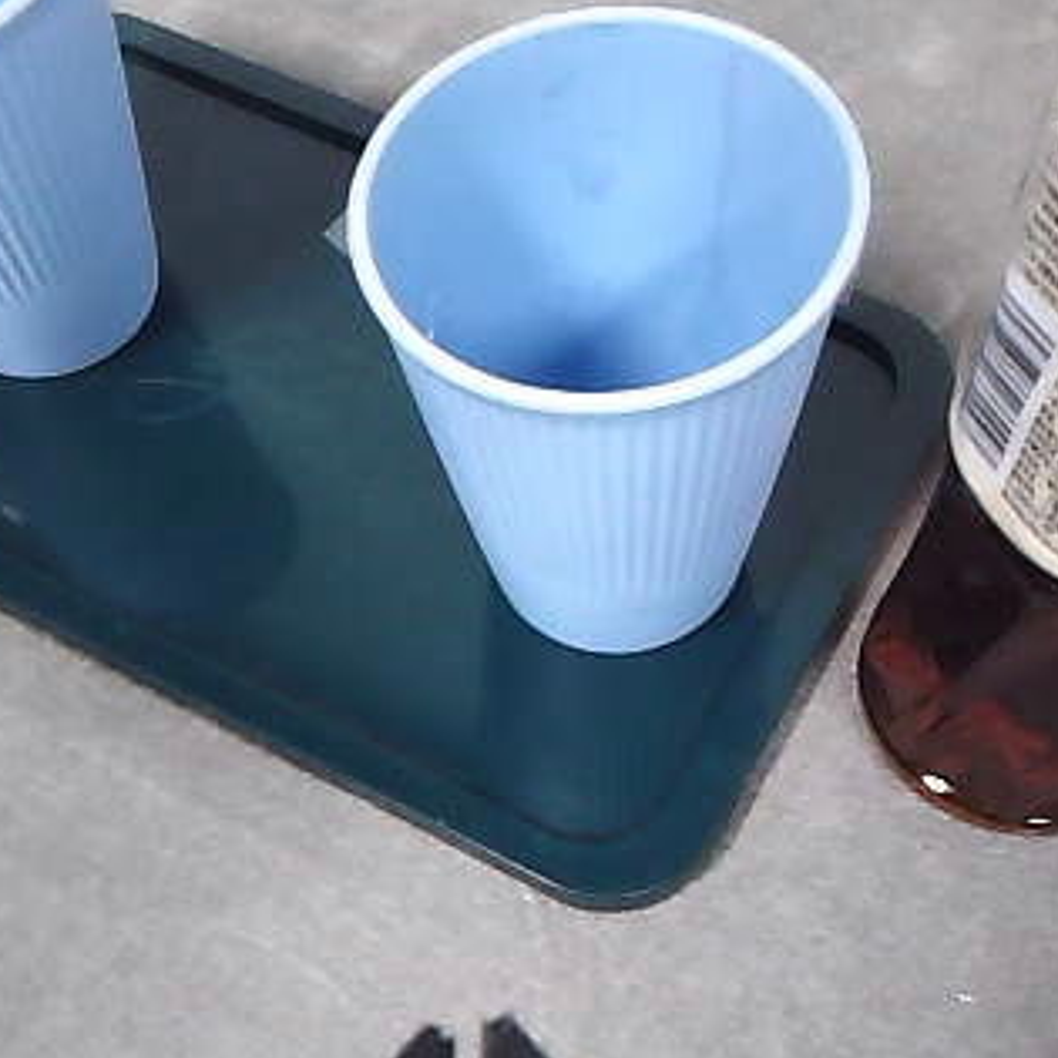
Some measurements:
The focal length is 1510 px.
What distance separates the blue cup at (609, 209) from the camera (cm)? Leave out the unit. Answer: 29.1
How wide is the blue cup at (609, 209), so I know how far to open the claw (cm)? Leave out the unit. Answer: 7.8
